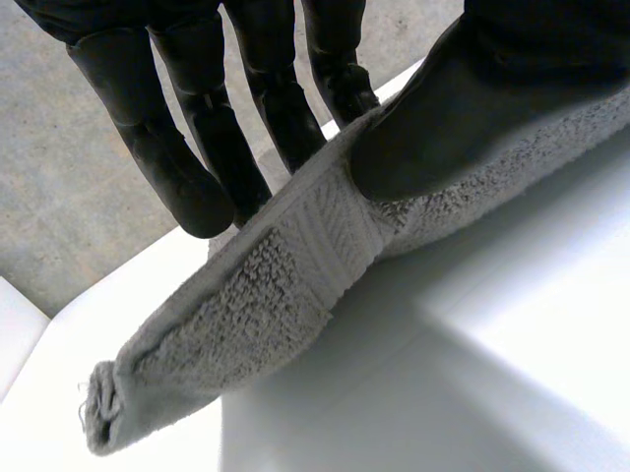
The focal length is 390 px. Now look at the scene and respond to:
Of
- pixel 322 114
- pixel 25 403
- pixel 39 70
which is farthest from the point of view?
pixel 322 114

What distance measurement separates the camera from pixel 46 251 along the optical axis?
23.06 inches

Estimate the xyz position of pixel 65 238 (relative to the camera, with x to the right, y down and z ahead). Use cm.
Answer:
(-38.6, -0.1, 59.0)

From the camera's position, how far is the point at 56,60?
0.532 m

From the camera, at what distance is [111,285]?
55.2 centimetres

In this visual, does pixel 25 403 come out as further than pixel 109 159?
No

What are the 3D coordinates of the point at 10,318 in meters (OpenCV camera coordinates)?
(-0.416, 0.108, 0.522)

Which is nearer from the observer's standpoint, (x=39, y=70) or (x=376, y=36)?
(x=39, y=70)

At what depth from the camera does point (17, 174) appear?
1.799 ft

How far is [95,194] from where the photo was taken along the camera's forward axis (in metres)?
0.590

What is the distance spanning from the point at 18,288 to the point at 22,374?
177 millimetres

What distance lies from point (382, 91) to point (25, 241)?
0.618 m

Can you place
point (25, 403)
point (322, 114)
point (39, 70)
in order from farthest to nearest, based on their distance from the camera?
point (322, 114) > point (39, 70) > point (25, 403)

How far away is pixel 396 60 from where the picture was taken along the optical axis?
71.1 cm

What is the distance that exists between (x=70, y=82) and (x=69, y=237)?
0.749 ft

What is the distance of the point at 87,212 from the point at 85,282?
11.4cm

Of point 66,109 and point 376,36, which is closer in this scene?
point 66,109

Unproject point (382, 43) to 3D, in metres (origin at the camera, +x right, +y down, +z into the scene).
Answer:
(0.120, -0.354, 0.694)

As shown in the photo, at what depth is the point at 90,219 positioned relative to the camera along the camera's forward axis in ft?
1.954

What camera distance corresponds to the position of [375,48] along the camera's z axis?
692 millimetres

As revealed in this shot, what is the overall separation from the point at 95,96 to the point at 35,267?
276 mm

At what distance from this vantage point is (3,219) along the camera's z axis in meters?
0.556

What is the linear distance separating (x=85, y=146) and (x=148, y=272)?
8.98 inches
